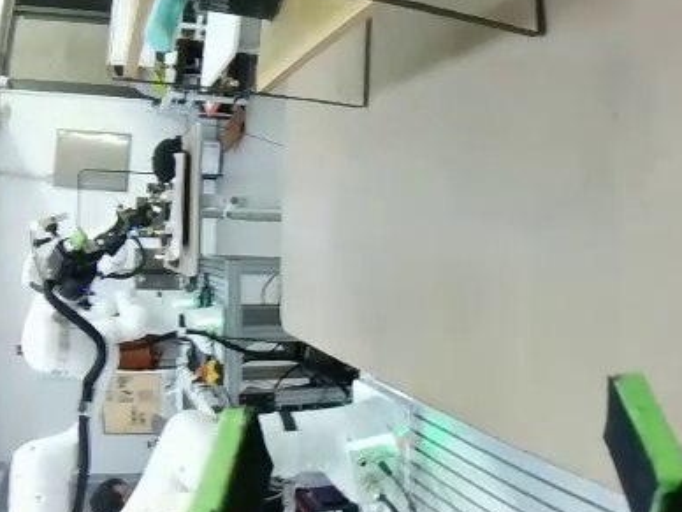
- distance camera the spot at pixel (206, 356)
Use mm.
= 2265
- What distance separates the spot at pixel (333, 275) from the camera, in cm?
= 102.3
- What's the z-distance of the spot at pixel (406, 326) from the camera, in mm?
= 802
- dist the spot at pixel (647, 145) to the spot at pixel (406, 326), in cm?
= 43.1
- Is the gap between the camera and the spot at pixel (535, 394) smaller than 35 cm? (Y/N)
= N
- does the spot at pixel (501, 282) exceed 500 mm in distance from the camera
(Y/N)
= Y
